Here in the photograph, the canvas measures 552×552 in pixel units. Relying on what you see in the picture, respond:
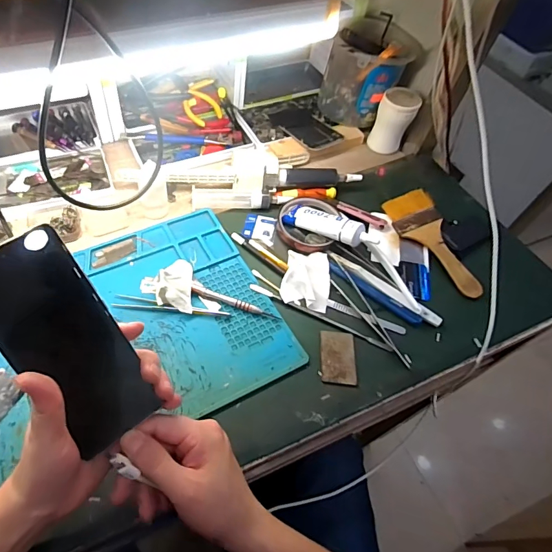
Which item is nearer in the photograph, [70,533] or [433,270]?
[70,533]

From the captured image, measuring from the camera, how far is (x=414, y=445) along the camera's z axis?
117.3cm

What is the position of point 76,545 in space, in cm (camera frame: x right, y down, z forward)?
(-16.8, 22.6, 31.7)

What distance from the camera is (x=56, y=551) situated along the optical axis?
12.30 inches

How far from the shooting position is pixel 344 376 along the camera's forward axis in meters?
0.439

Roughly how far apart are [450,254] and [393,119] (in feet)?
0.730

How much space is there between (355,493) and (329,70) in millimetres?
642

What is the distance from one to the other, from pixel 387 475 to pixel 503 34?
122.4 cm

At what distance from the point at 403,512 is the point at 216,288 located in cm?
96.5

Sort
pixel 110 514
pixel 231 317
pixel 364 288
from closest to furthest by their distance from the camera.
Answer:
pixel 110 514, pixel 231 317, pixel 364 288

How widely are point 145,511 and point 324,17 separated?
0.459 m

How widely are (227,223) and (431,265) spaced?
26.6 cm

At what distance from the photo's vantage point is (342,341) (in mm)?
464

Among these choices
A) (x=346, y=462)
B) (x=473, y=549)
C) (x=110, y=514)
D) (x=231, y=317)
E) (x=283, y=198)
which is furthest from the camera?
(x=473, y=549)

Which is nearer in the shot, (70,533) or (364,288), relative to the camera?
(70,533)

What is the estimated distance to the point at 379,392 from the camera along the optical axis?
1.433 feet

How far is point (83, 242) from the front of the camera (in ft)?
1.601

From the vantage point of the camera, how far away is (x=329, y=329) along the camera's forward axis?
18.56 inches

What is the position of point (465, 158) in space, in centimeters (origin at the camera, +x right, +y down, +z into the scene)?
(54.6, -34.6, 129.3)

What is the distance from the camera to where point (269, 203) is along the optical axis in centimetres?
55.4

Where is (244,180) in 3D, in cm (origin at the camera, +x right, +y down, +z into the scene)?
(-4.7, -12.9, 55.0)

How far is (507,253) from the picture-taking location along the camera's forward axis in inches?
22.30

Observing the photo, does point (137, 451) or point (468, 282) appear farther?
point (468, 282)
